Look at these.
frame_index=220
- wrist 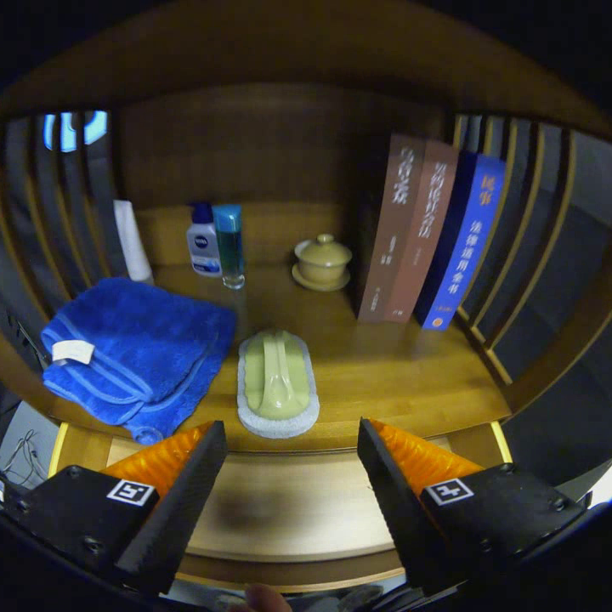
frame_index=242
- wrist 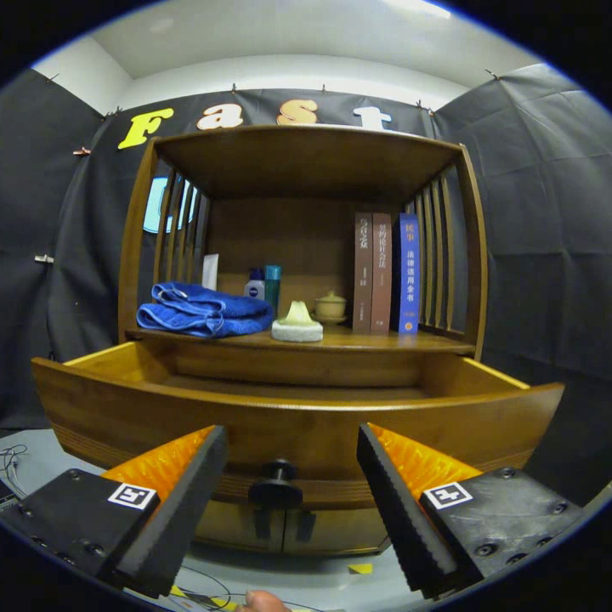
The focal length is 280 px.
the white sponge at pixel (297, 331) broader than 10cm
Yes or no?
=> No
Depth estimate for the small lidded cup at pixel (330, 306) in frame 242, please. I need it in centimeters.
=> 61.3cm
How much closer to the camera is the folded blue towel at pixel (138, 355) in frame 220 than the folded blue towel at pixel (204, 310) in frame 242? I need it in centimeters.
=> 18.0cm
